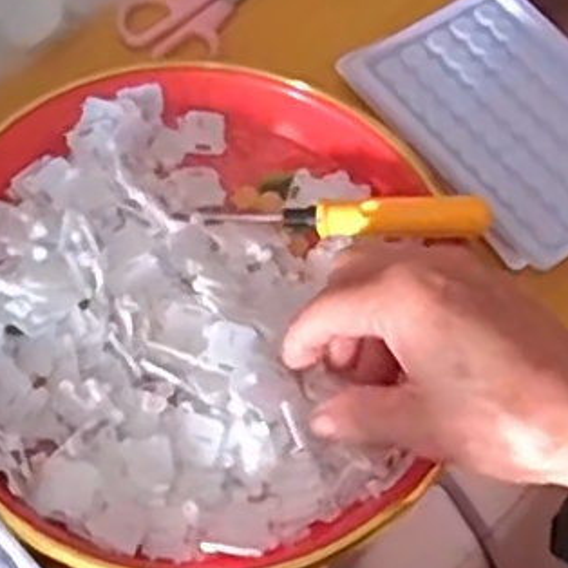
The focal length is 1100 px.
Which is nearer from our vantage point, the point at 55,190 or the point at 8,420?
the point at 8,420

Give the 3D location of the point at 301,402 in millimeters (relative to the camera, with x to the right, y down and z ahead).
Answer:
(6, 45, 424)

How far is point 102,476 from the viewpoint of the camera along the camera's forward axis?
0.402 meters

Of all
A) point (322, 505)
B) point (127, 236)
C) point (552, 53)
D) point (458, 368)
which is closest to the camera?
point (458, 368)

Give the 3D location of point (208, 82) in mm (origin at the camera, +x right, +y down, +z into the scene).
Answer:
(-33, -90, 484)

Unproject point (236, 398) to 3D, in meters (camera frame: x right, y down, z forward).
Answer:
(-0.018, 0.043, 0.417)

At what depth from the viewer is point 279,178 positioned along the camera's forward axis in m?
0.489

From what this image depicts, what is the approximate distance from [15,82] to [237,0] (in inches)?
4.72

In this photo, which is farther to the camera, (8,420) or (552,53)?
(552,53)

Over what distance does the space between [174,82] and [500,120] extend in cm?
14.8

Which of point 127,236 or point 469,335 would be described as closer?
point 469,335

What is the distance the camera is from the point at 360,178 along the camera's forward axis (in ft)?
1.604

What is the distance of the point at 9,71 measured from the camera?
0.493 meters

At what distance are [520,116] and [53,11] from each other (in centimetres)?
22.1

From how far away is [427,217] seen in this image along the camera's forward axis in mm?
448

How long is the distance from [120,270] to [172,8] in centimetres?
15.2

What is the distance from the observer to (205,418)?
0.418 m

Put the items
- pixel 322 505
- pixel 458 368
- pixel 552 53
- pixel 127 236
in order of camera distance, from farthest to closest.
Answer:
pixel 552 53 → pixel 127 236 → pixel 322 505 → pixel 458 368

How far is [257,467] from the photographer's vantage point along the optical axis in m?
0.411

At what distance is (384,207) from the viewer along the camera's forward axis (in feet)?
1.472

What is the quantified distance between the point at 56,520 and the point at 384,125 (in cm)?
21.5

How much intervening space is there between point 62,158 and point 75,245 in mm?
50

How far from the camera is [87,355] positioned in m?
0.423
